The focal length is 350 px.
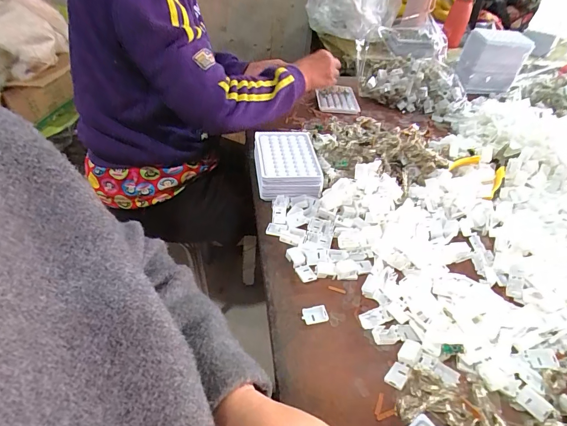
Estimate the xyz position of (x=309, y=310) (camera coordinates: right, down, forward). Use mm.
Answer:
(30, 115, 414)

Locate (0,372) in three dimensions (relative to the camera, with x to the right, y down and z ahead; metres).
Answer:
(-0.137, 0.077, 0.169)

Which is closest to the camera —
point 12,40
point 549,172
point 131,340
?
point 131,340

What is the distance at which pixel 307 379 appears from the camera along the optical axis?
0.360 m

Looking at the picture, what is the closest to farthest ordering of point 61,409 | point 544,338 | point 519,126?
point 61,409 < point 544,338 < point 519,126

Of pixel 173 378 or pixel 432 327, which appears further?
pixel 432 327

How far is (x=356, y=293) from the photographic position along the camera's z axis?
438mm

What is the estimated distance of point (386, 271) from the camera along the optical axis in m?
0.459

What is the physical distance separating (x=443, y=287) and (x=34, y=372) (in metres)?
0.421

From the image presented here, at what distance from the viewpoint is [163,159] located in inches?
28.48

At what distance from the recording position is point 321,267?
45.3cm

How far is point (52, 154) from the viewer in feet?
0.708

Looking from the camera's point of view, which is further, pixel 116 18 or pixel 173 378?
pixel 116 18

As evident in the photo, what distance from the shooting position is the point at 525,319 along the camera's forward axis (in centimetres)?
41.5

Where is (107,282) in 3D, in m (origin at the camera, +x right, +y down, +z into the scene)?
(-0.108, 0.042, 0.215)

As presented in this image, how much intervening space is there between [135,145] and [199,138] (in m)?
0.127

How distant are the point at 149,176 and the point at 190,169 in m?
0.083

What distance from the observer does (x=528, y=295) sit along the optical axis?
0.449m

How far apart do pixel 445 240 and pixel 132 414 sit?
455 millimetres

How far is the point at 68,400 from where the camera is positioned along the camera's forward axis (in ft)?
0.622

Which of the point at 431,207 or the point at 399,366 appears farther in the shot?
the point at 431,207

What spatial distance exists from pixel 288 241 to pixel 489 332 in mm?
264

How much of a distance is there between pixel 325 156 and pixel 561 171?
0.424 m
